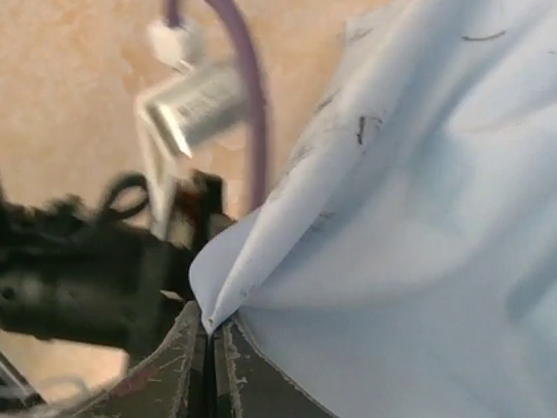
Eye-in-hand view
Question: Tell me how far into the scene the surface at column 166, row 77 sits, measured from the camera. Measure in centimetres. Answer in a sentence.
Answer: In this image, the depth of the surface at column 166, row 77 is roughly 46.1 centimetres.

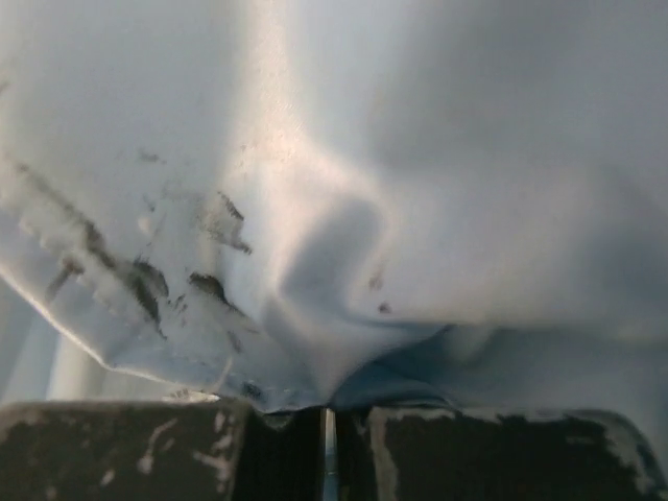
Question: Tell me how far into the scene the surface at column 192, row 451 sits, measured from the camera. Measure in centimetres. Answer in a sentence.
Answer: In this image, the depth of the surface at column 192, row 451 is roughly 3.1 centimetres.

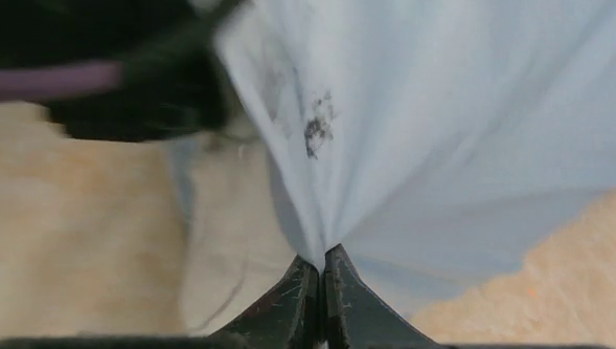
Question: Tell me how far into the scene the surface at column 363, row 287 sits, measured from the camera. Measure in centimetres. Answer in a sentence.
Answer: In this image, the depth of the surface at column 363, row 287 is roughly 10.0 centimetres.

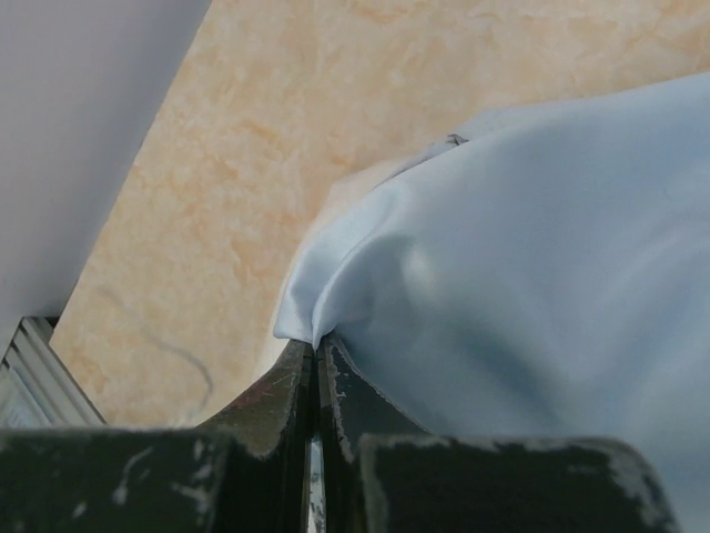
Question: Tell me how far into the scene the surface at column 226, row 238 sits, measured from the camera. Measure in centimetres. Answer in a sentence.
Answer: In this image, the depth of the surface at column 226, row 238 is roughly 47.8 centimetres.

